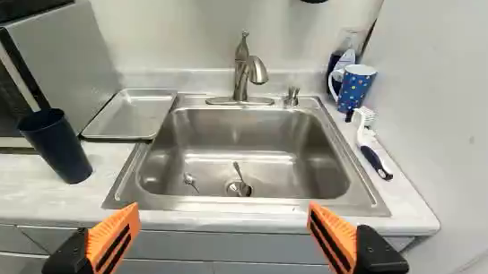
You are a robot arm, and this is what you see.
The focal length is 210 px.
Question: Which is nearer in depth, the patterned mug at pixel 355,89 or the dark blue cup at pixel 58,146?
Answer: the dark blue cup

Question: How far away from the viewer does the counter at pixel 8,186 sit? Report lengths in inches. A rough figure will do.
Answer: about 21 in

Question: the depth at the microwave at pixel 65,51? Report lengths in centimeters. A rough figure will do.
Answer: about 55 cm

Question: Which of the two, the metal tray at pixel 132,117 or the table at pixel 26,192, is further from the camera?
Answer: the metal tray

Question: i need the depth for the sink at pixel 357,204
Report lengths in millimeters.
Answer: about 461 mm

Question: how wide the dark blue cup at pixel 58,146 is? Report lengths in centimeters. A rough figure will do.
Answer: about 8 cm

